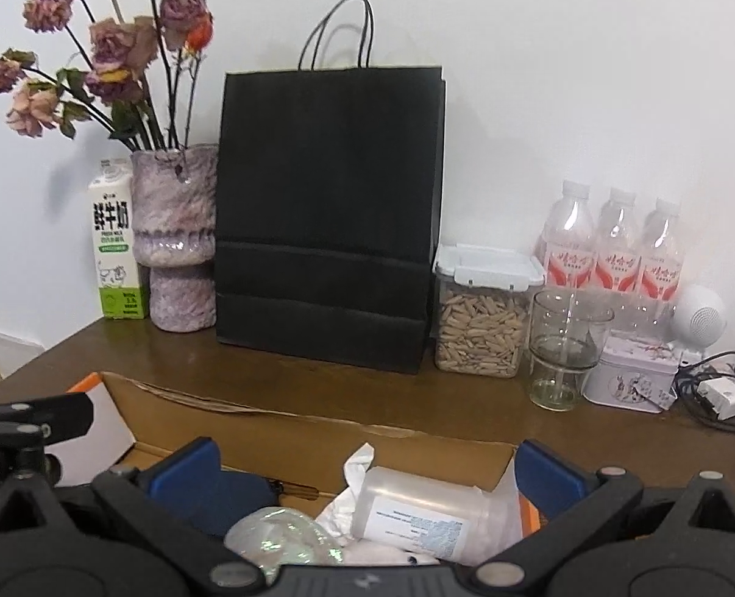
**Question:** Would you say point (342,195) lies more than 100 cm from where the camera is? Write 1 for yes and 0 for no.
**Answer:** 0

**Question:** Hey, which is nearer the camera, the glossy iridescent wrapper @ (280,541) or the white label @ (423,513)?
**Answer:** The glossy iridescent wrapper

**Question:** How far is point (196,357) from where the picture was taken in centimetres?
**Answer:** 51.4 cm

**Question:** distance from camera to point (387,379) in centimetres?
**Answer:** 49.0 cm

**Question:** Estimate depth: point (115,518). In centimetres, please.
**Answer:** 6.7 cm

